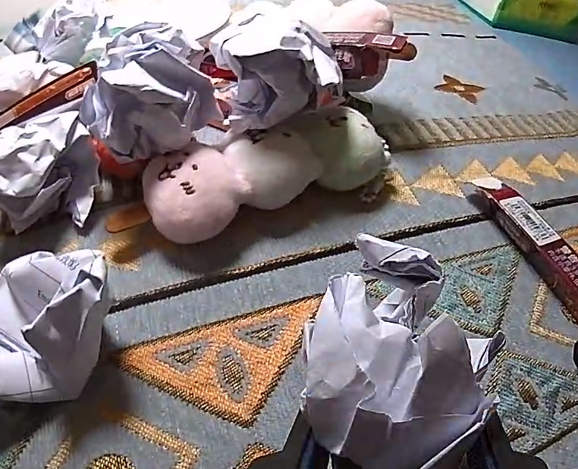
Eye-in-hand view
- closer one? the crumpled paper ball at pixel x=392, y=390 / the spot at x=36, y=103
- the crumpled paper ball at pixel x=392, y=390
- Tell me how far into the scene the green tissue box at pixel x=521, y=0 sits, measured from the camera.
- 42.3 centimeters
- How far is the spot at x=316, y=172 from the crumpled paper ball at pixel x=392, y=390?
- 13.2 centimeters
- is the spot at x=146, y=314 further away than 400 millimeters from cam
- no
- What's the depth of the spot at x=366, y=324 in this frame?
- 9.7 centimeters
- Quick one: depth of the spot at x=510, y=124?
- 28.9 centimeters
